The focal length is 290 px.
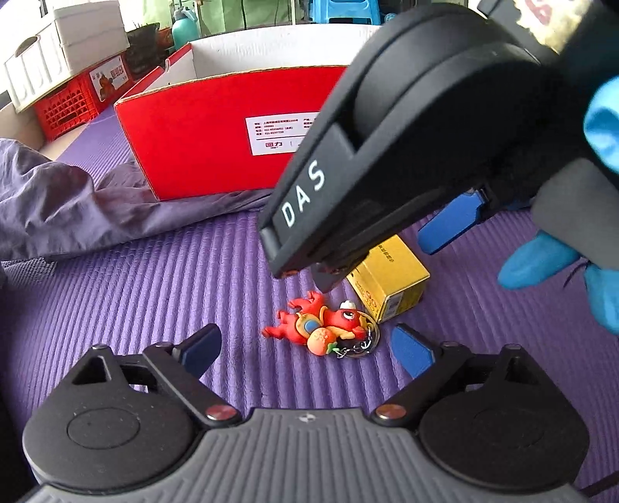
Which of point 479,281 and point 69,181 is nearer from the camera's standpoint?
point 479,281

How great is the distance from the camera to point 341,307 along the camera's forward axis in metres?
0.165

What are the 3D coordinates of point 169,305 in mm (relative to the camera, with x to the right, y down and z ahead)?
(-93, 33, 180)

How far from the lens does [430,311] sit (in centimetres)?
16.6

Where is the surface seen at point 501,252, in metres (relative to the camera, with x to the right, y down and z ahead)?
(0.154, -0.004, 0.190)

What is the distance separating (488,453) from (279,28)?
0.416 m

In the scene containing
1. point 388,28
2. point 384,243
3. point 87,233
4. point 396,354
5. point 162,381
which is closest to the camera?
point 388,28

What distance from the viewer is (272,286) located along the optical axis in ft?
0.616

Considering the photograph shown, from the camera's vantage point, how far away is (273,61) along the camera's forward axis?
32.0 cm

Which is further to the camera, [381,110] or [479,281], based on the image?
[479,281]

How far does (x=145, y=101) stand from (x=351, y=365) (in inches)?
8.65

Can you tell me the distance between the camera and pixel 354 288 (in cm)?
17.6

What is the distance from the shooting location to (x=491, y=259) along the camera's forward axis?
0.187 meters

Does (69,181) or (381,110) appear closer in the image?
(381,110)

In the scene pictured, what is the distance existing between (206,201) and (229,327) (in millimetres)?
114

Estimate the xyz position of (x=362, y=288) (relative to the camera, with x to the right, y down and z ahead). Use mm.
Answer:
(33, 18, 165)

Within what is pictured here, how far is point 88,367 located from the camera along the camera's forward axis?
0.070 m

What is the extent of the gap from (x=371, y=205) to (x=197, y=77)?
38.3 centimetres

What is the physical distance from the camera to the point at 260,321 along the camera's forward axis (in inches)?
6.71

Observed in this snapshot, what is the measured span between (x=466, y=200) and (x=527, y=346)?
0.370ft

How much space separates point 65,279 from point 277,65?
35.6 cm

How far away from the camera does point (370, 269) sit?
0.151 metres

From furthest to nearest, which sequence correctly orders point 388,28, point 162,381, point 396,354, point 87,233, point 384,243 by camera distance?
point 87,233 → point 384,243 → point 396,354 → point 162,381 → point 388,28
